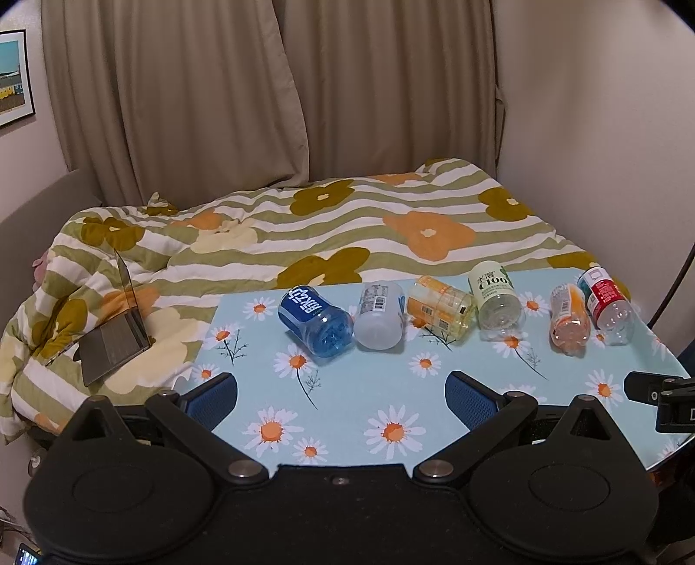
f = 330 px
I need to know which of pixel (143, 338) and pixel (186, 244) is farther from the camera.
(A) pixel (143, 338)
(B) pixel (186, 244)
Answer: B
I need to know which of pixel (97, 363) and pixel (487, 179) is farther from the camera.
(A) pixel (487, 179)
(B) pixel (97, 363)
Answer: A
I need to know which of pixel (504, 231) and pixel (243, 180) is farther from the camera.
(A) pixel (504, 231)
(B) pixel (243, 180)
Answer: B
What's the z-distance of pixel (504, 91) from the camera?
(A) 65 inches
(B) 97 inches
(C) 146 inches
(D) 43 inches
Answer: D
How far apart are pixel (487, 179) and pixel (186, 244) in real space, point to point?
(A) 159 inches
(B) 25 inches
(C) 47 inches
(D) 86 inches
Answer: C
